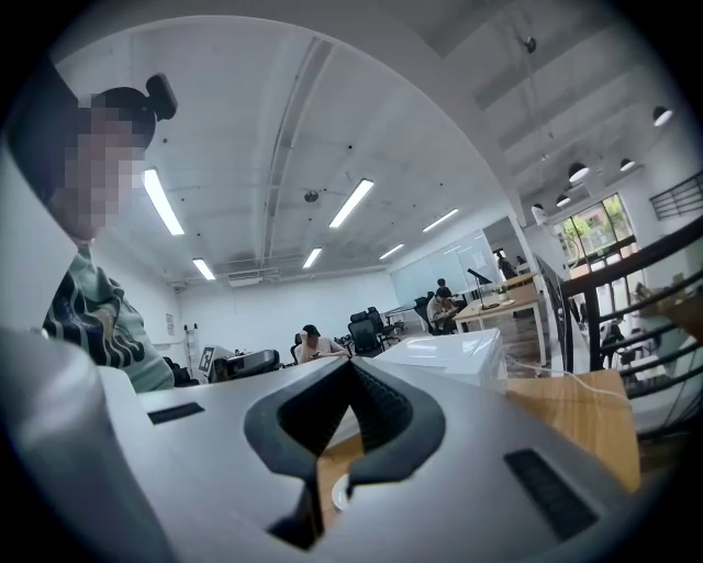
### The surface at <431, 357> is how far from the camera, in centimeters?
It's 48.6 cm away.

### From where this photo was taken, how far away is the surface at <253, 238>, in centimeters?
About 350.5 cm from the camera.

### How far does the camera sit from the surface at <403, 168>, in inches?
Depth: 119.5 in.

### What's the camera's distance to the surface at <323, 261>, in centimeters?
That's 570.0 cm.

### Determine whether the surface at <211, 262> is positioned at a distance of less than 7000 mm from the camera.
yes

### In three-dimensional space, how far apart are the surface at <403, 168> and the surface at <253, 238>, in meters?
Around 3.694 m.

